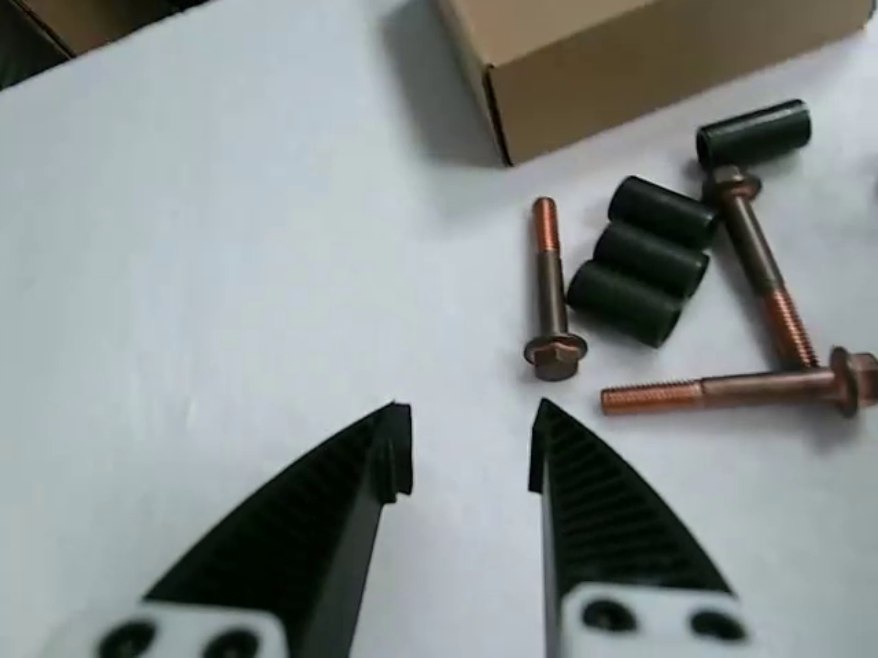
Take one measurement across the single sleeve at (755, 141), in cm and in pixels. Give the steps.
Physical size ≈ 1.9 cm
Edge pixels: (747, 113), (762, 162)
Size in the image = √((762 - 747)² + (162 - 113)²) = 51 px
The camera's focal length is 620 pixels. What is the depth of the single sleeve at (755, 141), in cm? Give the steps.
Depth = focal length × physical size / size in the image = 620 × 1.9 / 51 = 23.1 cm
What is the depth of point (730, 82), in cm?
25.2
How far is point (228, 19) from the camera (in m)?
0.37
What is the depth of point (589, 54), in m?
0.23
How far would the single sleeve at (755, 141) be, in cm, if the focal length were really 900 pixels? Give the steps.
Depth = focal length × physical size / size in the image = 900 × 1.9 / 51 = 33.5 cm
